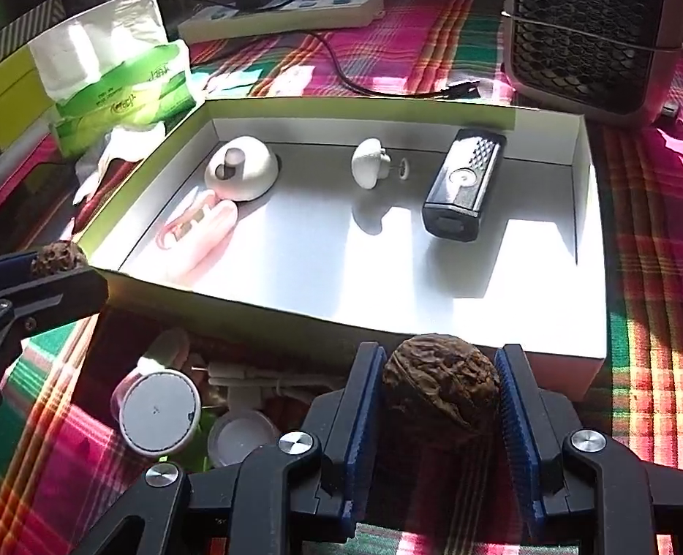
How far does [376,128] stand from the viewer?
0.256 m

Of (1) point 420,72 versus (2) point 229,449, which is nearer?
(2) point 229,449

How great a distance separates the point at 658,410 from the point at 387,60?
0.334m

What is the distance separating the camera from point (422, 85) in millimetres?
316

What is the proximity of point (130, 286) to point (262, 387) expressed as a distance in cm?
7.6

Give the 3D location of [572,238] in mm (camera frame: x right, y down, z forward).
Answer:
(110, -18, 194)

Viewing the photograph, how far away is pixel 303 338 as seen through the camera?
164mm

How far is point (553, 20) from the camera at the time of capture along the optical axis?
0.718ft

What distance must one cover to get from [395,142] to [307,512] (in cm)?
22.6

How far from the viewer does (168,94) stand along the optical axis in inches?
13.26

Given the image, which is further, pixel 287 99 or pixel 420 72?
pixel 420 72

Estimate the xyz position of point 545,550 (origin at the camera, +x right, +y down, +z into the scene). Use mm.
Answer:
(62, 93, 119)

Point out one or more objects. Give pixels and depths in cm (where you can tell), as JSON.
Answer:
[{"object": "white domed pod", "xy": [240, 170], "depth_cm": 24.9}, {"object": "small grey mesh-front heater", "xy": [593, 23]}]

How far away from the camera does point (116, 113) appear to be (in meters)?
0.331

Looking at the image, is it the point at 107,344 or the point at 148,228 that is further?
the point at 148,228

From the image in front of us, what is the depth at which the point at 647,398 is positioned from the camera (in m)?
0.140

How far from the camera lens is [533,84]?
258mm

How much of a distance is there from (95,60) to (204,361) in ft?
1.012
